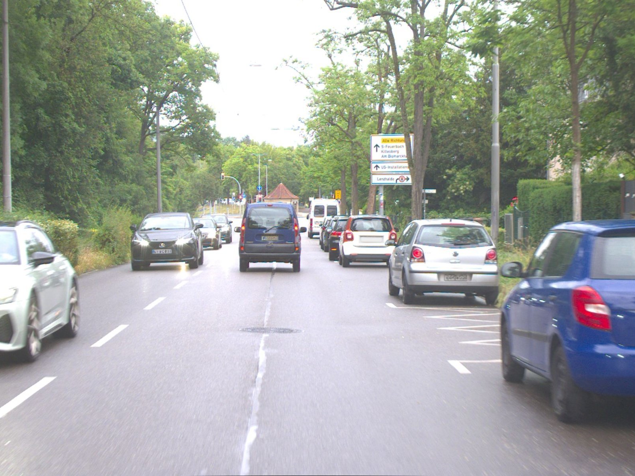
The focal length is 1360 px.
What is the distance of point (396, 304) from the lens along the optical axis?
75.6ft

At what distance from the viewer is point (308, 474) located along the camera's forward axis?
7914 mm

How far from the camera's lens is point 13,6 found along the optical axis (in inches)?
2424

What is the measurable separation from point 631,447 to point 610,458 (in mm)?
520

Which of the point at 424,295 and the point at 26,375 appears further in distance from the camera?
the point at 424,295

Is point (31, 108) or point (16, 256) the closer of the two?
point (16, 256)

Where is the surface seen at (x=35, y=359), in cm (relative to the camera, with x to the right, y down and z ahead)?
(-293, 125, 1408)

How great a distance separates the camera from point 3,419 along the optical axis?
9978mm

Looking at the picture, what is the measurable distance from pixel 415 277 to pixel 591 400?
44.3 feet

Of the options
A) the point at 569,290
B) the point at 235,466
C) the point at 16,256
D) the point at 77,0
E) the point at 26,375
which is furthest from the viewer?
the point at 77,0

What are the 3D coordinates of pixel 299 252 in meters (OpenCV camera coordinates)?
(-0.46, 0.36, 34.91)

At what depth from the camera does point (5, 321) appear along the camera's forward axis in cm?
1380

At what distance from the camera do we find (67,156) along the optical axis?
2511 inches

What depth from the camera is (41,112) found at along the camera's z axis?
6131 cm

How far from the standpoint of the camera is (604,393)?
31.4 feet

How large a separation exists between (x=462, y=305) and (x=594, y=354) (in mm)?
13264

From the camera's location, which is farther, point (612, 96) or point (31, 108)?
point (31, 108)

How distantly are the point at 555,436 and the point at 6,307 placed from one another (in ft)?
21.5

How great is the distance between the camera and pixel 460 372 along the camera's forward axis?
13.3 meters

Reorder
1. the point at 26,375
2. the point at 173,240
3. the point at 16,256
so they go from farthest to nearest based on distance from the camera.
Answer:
1. the point at 173,240
2. the point at 16,256
3. the point at 26,375

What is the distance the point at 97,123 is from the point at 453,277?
47.2 meters

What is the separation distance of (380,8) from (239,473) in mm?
40916

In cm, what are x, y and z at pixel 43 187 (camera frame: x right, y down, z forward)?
(-1329, -246, 6571)
